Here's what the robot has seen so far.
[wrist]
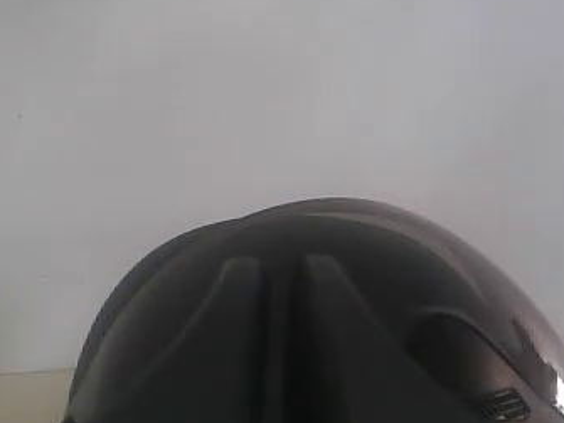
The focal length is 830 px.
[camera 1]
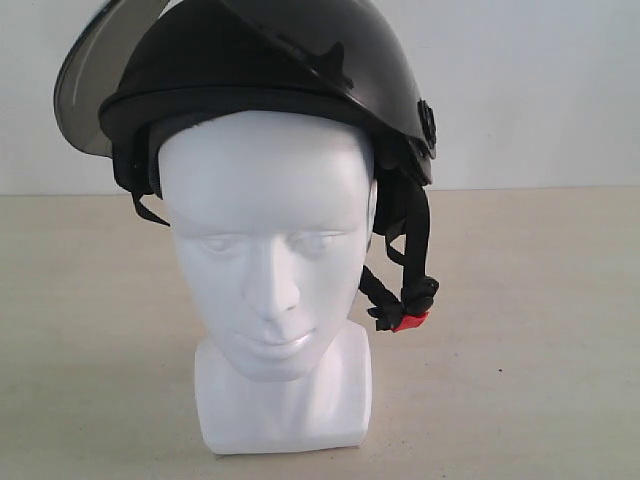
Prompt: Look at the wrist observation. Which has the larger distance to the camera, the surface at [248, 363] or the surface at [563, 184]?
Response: The surface at [563, 184].

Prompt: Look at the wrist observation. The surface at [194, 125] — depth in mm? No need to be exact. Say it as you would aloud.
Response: Seven hundred forty-five millimetres.

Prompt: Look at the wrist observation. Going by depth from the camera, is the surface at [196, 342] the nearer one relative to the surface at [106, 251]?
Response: Yep.

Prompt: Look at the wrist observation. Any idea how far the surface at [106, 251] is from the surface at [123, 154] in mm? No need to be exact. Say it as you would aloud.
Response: One hundred seven millimetres.

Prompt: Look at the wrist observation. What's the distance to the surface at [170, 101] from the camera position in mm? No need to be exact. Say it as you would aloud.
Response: Seven hundred twenty-one millimetres.

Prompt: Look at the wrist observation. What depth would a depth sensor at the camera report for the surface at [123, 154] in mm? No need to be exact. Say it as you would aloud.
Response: Seven hundred thirty-three millimetres.

